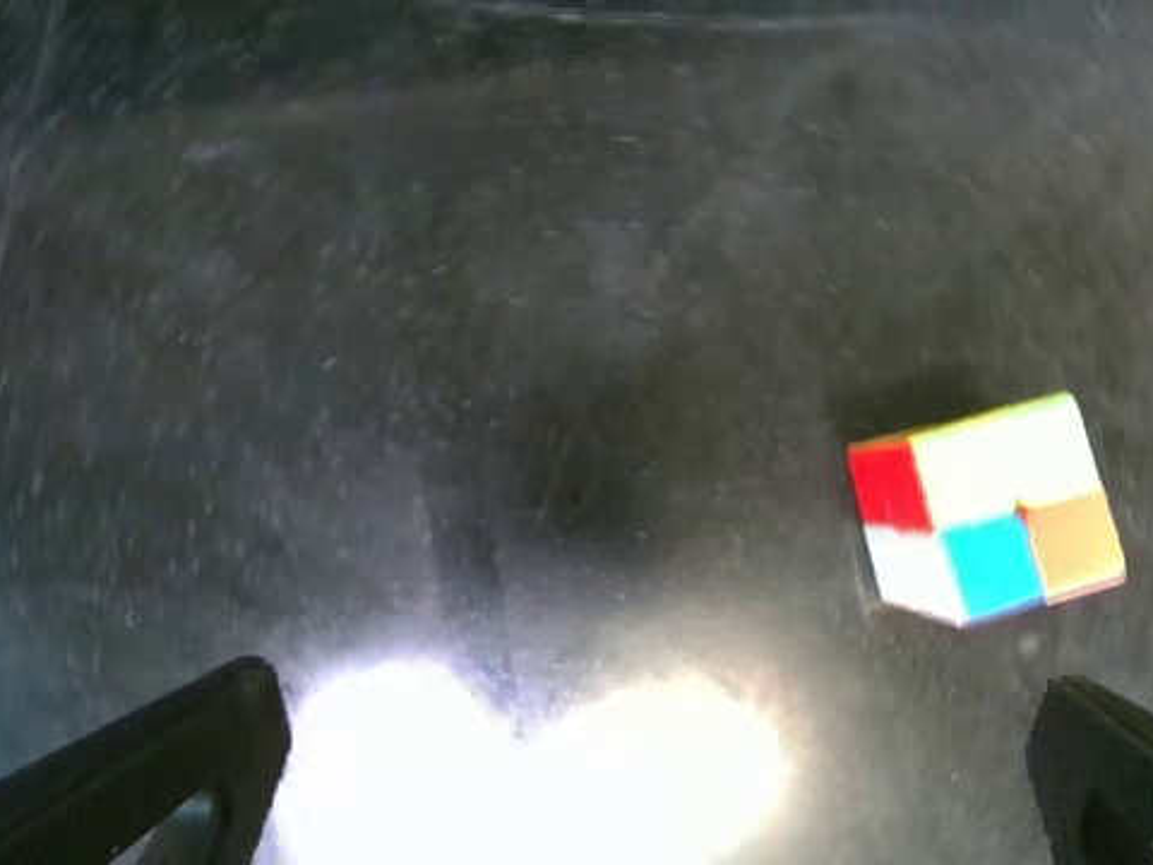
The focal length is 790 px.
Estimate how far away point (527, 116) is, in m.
0.256
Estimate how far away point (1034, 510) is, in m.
0.210
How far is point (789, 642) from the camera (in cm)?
25.0
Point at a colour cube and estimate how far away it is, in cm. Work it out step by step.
Location: (986, 515)
Opposite edges: (867, 545), (1100, 487)
Span in the image = sqrt((1100 - 867)^2 + (545 - 487)^2) = 240 px
Actual span: about 6.9 cm
Depth = focal length * actual span / span in the image = 790 * 6.9 / 240 = 22.7 cm
